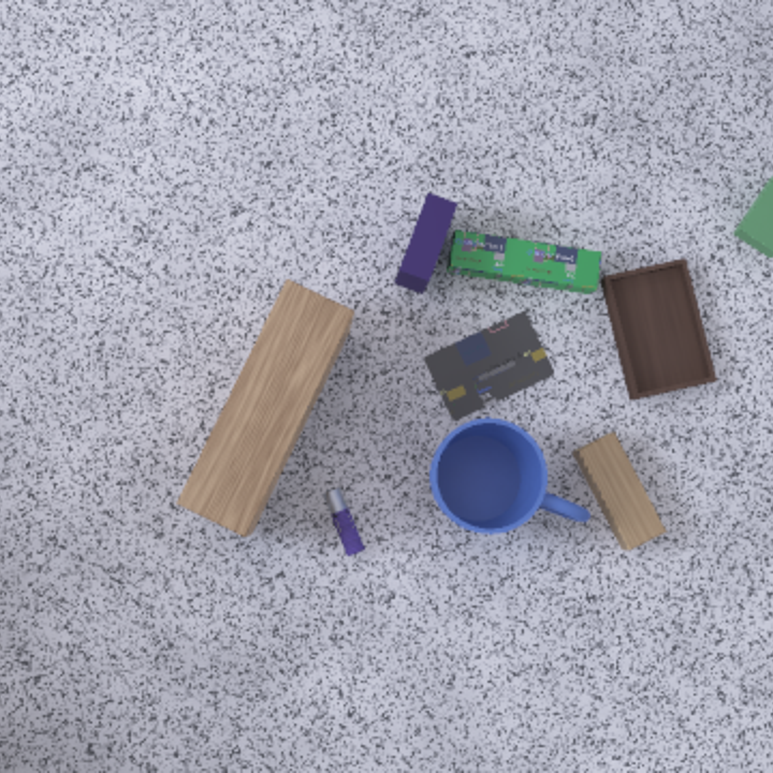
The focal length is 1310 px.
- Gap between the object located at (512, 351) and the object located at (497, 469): 1.1cm
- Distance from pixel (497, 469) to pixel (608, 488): 8.3cm
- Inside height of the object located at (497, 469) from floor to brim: 6.3cm
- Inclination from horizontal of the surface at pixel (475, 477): 0°
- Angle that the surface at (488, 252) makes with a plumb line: 90°
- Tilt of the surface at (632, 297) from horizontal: 0°
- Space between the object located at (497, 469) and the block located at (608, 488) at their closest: 1.9cm
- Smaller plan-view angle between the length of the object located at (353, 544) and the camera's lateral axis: 68°
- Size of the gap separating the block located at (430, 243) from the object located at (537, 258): 0.5cm
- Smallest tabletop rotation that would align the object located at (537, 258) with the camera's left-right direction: 9°
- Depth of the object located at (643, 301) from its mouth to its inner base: 1.0cm
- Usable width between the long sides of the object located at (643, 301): 5.6cm
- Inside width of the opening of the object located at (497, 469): 7.4cm
